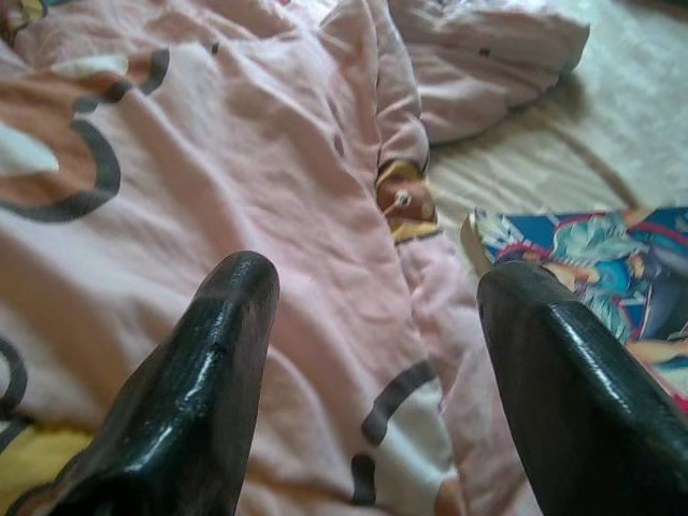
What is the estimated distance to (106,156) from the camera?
0.214 metres

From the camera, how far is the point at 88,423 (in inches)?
5.89

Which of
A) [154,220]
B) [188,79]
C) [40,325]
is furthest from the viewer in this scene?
[188,79]

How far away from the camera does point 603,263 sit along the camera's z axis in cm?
29.5

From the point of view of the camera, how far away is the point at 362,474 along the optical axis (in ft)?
0.603

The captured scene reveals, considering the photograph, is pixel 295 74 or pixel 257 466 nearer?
pixel 257 466

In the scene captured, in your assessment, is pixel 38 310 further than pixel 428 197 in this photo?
No

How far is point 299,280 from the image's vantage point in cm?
22.5

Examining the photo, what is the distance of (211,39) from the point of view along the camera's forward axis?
16.24 inches

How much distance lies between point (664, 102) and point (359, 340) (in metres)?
0.517

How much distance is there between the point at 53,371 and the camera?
0.149 meters

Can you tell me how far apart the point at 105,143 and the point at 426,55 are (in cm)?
27.7

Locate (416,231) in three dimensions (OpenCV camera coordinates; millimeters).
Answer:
(44, -16, 276)

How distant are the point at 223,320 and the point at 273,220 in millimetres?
177

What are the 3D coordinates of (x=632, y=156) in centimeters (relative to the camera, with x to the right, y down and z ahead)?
(27.4, -9.7, 41.3)

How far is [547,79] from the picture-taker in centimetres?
44.1

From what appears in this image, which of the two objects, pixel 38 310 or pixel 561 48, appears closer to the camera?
pixel 38 310

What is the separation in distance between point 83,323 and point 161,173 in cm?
9.5

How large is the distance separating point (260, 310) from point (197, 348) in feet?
0.083

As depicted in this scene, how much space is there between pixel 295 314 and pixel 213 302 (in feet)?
0.445

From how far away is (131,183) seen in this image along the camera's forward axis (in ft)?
0.699

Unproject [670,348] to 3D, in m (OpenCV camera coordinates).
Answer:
(0.191, 0.054, 0.255)

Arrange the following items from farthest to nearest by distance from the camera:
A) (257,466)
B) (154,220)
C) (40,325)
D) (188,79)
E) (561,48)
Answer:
(561,48), (188,79), (154,220), (257,466), (40,325)
